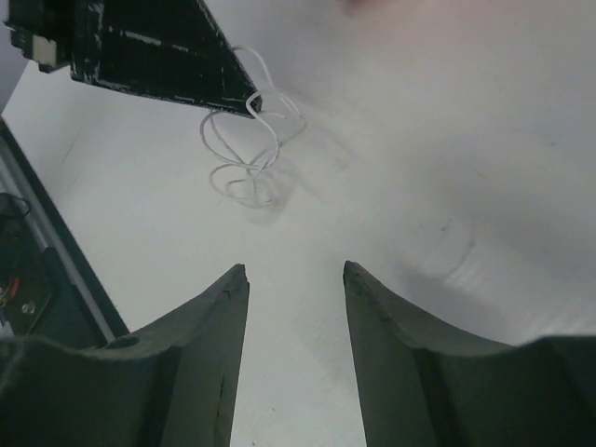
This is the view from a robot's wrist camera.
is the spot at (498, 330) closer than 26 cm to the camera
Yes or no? yes
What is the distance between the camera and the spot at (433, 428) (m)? 0.061
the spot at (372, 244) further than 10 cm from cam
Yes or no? yes
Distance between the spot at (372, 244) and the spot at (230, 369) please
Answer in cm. 13.9
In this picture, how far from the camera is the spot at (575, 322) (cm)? 17.3
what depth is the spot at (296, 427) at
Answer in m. 0.232
